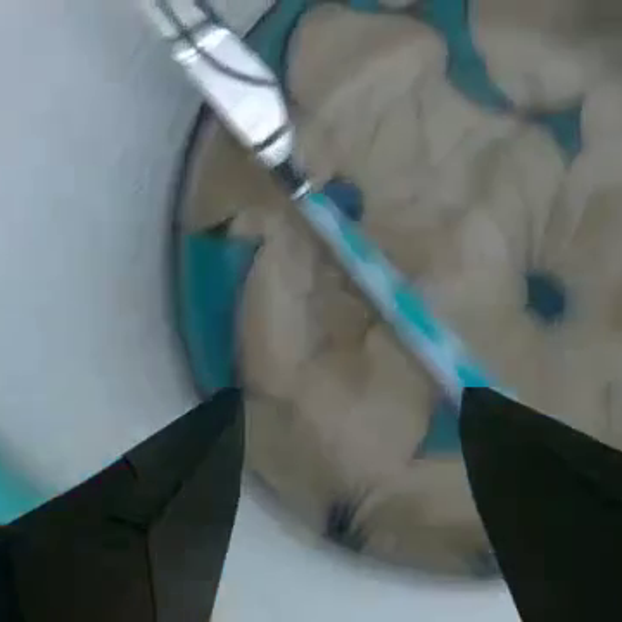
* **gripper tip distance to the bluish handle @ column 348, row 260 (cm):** 8.6
